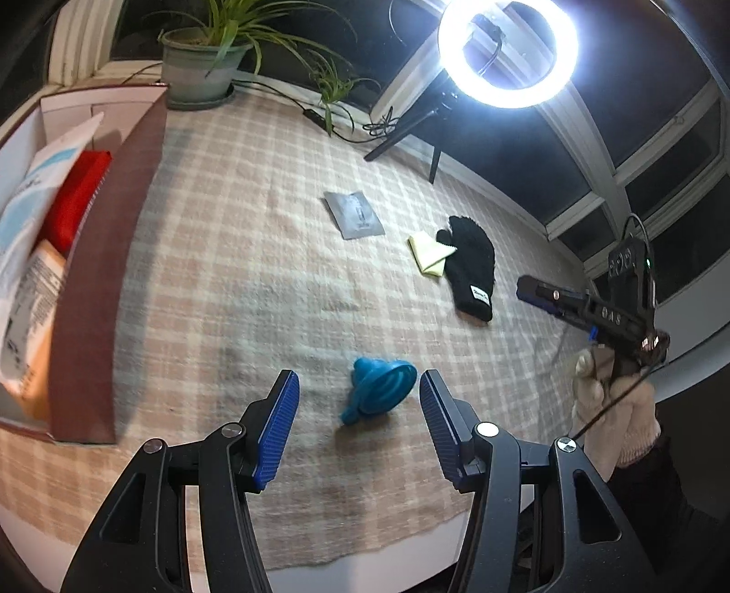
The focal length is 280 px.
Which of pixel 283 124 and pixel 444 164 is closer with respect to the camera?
pixel 283 124

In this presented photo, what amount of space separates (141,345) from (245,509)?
0.593ft

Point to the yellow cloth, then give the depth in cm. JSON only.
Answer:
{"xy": [429, 253], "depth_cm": 38.5}

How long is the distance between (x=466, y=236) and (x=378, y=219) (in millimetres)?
160

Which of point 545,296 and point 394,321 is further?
point 394,321

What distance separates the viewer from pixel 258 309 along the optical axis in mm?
234

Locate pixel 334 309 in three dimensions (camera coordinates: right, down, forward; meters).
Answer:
(-0.026, 0.006, 0.275)

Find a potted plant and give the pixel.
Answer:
(201,69)

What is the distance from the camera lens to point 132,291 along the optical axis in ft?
0.574

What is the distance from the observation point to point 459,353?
1.121 feet

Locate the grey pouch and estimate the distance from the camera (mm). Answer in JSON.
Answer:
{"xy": [355, 215], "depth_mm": 348}

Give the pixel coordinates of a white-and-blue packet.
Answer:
(25, 201)

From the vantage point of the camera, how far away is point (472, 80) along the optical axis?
32.3cm

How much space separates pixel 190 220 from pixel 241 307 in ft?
0.351

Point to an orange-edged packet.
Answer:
(39, 283)

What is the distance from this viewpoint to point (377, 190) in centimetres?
41.7

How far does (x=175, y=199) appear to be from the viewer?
0.231 meters

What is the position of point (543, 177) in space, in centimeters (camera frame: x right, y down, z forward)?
(61.8, -42.7, 73.0)

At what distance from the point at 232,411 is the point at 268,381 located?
1.55 inches

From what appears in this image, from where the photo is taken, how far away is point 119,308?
0.535 ft

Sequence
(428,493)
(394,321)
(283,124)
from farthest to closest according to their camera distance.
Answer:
1. (283,124)
2. (394,321)
3. (428,493)

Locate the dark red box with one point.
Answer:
(98, 256)

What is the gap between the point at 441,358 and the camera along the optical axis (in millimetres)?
320
